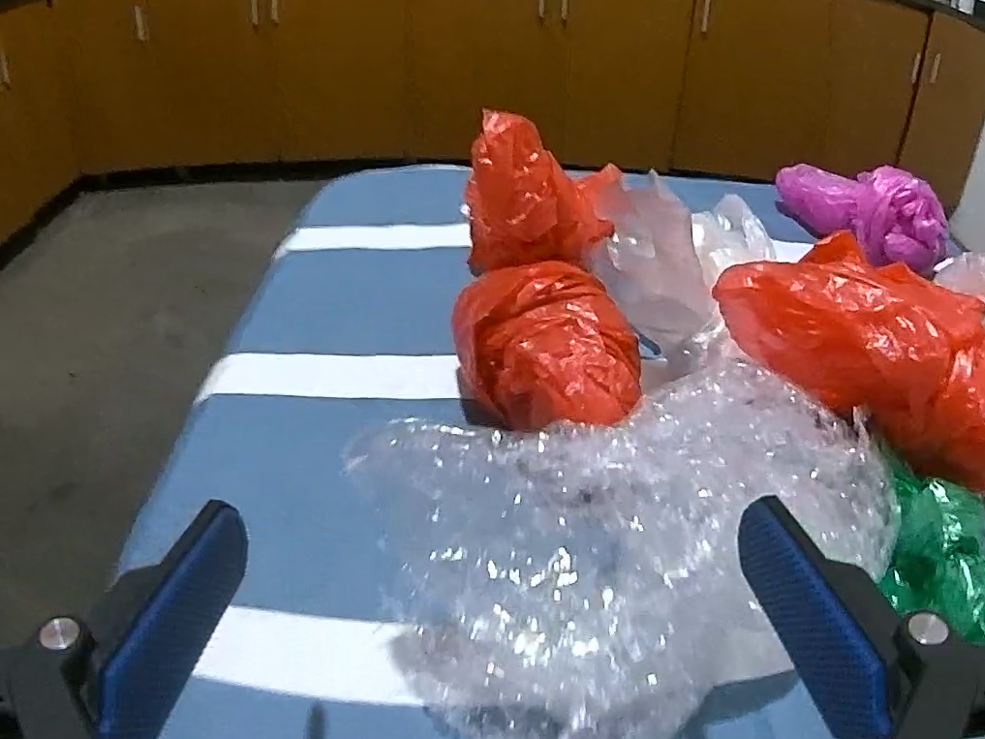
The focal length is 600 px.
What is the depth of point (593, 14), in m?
1.372
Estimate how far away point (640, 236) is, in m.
0.221
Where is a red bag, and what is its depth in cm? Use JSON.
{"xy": [545, 350], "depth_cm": 20.3}
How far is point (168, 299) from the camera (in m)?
1.188
